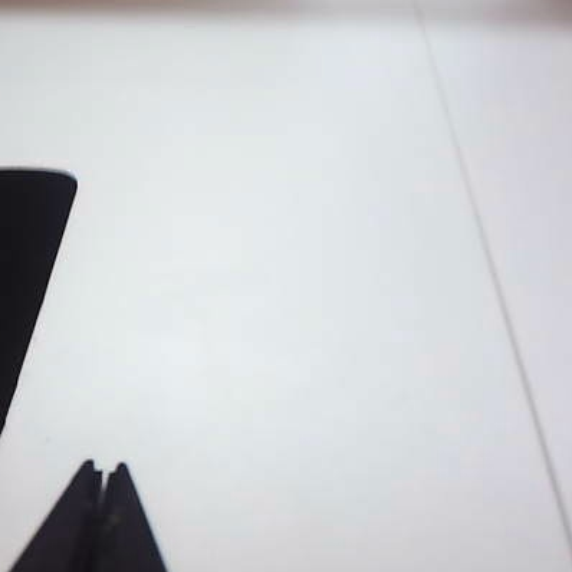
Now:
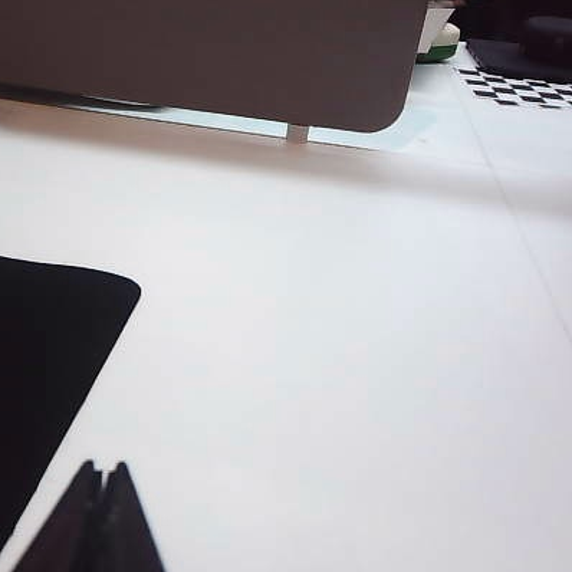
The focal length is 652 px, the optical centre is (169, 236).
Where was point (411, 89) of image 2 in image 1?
out of view
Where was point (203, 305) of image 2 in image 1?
[135, 187]
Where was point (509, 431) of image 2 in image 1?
[399, 264]
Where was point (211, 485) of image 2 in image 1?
[158, 358]
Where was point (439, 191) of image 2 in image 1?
[353, 12]
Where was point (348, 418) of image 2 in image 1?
[266, 278]
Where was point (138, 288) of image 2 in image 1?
[74, 181]
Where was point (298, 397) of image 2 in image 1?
[224, 265]
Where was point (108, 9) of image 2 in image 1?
out of view
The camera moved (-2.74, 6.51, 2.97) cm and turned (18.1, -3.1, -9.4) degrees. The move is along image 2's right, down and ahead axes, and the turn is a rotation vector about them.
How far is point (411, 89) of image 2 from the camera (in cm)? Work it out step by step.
In image 1: out of view, so can't triangulate
Depth ≈ 95.5 cm
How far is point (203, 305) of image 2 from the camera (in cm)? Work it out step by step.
In image 1: (135, 187)
Lens distortion: small
With the camera's turn undone = (135, 187) rotated by (-18.1, 3.1, 9.4) degrees = (161, 393)
Disparity in y = 393 - 305 = 88 px
Pixels from centre = 393 - 236 = 157 px
Depth = (focal length · move down - pixels from centre · move ahead) / disparity = (652 · 6.51 - 157 · 2.97) / 88 = (4244.52 - 466.29) / 88 = 3778.23 / 88 = 42.9 cm
